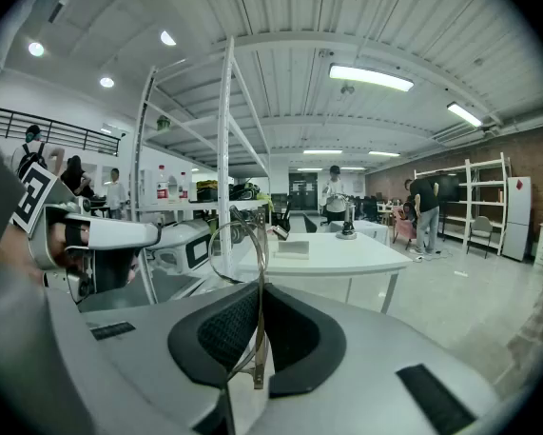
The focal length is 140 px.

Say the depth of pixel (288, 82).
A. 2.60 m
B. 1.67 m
B.
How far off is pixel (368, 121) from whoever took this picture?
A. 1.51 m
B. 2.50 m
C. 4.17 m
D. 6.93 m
B.
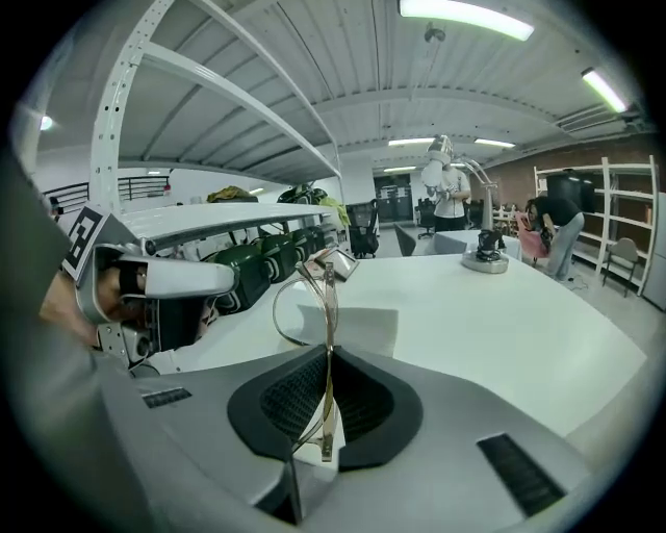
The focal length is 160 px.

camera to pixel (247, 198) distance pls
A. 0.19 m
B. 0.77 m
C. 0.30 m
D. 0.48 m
B.
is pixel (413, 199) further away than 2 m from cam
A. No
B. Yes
B.
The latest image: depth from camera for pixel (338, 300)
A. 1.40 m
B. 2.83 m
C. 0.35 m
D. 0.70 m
C.
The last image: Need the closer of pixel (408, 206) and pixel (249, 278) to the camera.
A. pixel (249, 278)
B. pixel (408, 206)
A.
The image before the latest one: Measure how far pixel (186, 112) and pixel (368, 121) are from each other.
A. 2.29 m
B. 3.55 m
B.
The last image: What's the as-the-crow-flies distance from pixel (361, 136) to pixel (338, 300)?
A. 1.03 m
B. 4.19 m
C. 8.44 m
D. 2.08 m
B.
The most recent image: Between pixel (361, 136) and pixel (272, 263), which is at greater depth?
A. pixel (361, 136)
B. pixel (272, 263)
A.
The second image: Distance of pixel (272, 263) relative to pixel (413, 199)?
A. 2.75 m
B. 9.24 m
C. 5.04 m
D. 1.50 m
C.
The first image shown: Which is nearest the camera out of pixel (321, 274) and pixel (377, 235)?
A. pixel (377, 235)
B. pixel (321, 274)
B.
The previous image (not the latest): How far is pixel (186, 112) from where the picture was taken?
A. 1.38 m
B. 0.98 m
B.
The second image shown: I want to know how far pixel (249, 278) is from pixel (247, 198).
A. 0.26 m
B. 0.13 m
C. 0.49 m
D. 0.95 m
C.
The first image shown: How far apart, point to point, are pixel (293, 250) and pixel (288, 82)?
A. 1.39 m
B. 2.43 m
B.
